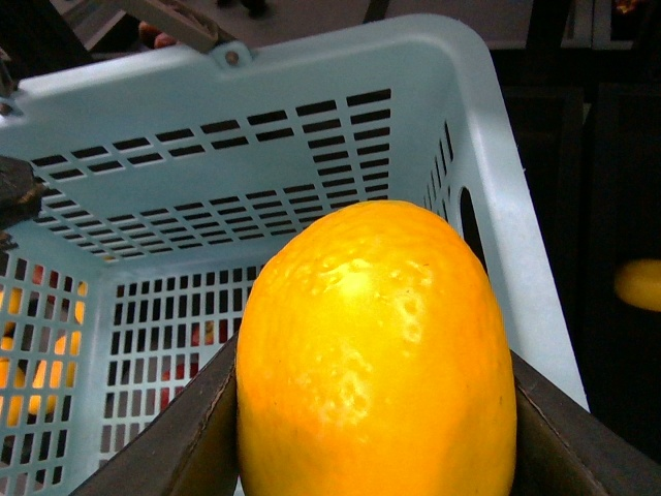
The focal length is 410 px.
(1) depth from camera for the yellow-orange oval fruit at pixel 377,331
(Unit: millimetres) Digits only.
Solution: 64
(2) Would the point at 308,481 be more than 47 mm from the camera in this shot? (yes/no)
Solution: Yes.
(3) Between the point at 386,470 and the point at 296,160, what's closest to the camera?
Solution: point at 386,470
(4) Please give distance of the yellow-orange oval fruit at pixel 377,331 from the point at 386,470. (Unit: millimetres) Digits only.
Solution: 20
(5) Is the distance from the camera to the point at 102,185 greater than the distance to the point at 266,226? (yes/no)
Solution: No.
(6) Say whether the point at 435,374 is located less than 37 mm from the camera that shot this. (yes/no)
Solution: No.
